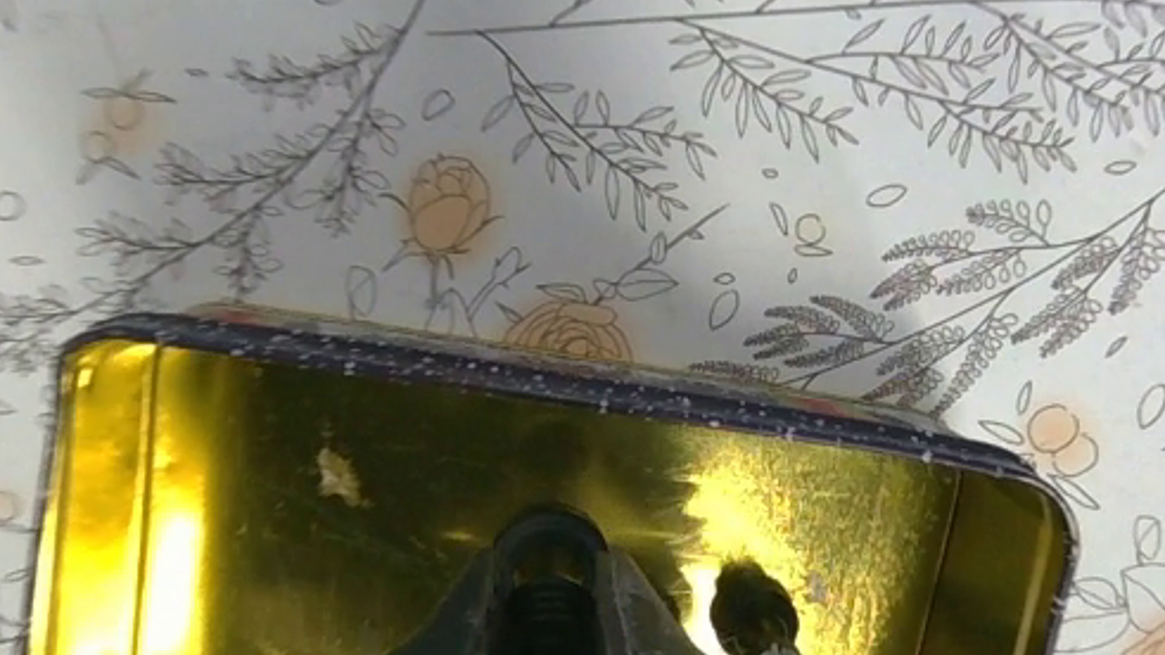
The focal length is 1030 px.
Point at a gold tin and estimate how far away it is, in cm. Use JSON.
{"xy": [295, 461], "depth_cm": 21.4}
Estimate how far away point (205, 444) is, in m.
0.21
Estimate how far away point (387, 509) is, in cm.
21.6
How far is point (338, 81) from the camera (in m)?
0.20
